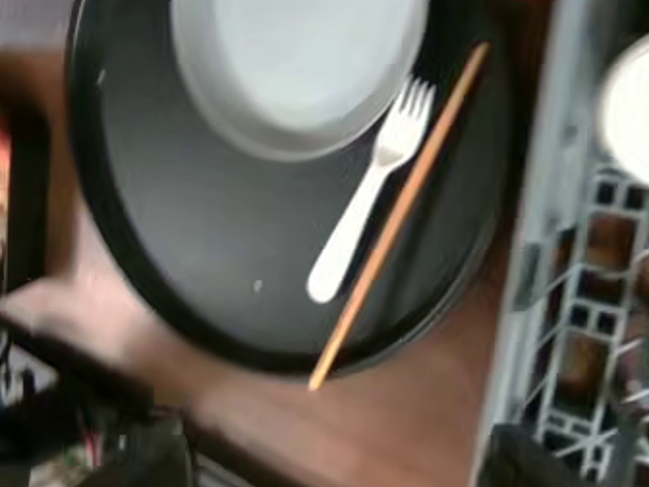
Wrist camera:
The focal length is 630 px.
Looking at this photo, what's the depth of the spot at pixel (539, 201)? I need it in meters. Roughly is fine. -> The depth is 0.25 m.
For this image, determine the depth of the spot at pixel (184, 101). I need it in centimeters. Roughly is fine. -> Its depth is about 47 cm.
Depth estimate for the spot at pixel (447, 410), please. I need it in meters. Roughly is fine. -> It's 0.41 m away.
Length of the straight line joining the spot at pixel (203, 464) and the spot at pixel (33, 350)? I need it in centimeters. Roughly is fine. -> The distance is about 22 cm.
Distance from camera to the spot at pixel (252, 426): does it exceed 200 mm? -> yep
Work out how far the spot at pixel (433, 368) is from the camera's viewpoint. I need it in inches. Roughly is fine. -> It's about 16 in away.
